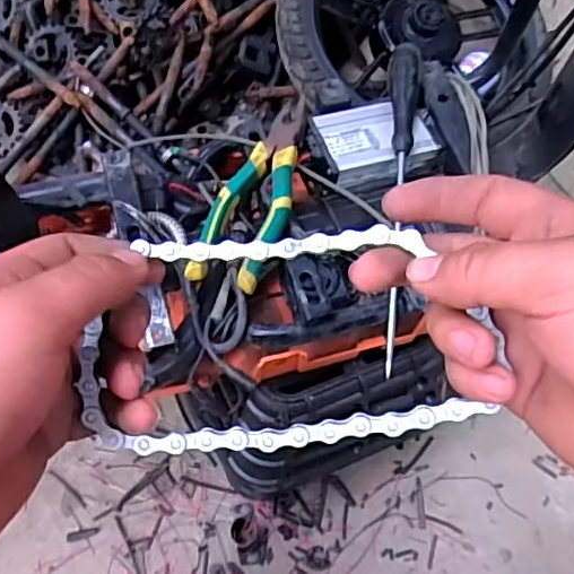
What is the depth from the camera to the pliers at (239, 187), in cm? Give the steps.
Opposite edges: (299, 95), (190, 281)
Real size across the view ≈ 17.6 cm
Apparent size = √((299 − 190)² + (281 − 95)²) = 216 px
Focal length ≈ 650 px
Distance = focal length × real size ÷ apparent size = 650 × 17.6 ÷ 216 = 53.0 cm
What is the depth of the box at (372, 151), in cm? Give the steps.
Opposite edges: (311, 146), (440, 146)
Real size across the view ≈ 11.5 cm
Apparent size = 440 − 311 = 129 px
Distance = focal length × real size ÷ apparent size = 650 × 11.5 ÷ 129 = 57.9 cm
